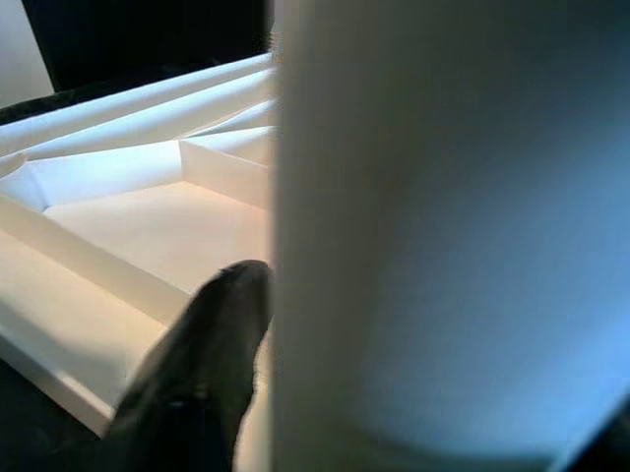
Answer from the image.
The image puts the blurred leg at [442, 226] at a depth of 6 centimeters.
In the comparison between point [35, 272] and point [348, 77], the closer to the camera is point [348, 77].
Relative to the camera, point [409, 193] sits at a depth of 6 centimeters.
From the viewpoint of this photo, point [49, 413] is 14 centimeters away.
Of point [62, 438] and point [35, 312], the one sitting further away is point [35, 312].
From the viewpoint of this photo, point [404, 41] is 6 centimeters away.
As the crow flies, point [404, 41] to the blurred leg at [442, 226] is 3 centimeters.
